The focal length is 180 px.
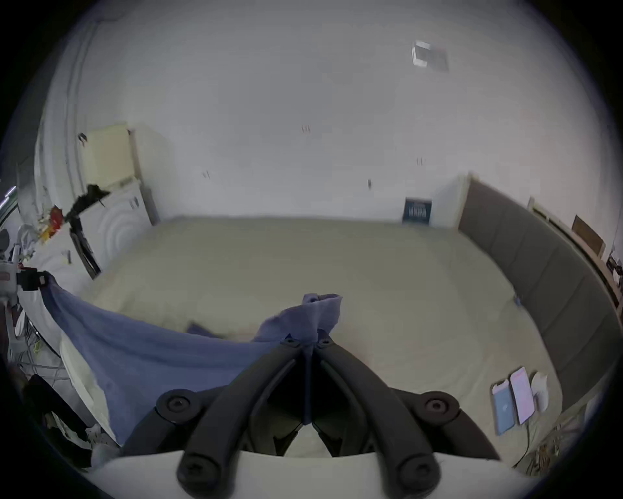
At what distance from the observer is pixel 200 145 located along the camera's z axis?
89.5cm

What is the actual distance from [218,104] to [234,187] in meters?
0.536

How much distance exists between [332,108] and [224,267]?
91.1 centimetres

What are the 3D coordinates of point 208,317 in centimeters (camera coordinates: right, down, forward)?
(-31.1, 20.4, 47.6)

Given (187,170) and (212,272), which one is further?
(187,170)

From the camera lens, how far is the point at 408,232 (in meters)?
1.018

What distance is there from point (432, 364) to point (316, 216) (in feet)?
2.981

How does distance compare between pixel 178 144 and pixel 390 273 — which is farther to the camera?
pixel 178 144

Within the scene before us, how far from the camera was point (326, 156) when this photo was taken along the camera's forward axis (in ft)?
2.898

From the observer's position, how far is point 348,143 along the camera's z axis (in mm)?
835

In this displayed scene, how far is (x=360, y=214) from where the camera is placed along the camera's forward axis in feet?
3.351

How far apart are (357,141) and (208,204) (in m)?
0.996

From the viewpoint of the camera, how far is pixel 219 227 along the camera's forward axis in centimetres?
105.7

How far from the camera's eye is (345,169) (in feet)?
2.974

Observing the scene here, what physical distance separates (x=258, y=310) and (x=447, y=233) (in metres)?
1.163

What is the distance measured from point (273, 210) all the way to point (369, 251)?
0.599 metres

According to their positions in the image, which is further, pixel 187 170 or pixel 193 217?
pixel 193 217

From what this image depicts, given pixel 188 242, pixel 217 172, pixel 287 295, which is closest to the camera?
pixel 287 295

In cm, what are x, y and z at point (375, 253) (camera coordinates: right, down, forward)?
(29.7, 1.7, 82.7)

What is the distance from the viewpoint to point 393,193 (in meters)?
0.935

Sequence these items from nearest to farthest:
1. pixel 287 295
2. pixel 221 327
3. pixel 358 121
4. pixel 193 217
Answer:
pixel 221 327, pixel 287 295, pixel 358 121, pixel 193 217

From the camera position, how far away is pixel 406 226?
3.362 feet

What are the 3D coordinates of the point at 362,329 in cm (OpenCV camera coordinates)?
(14.0, 22.0, 46.8)
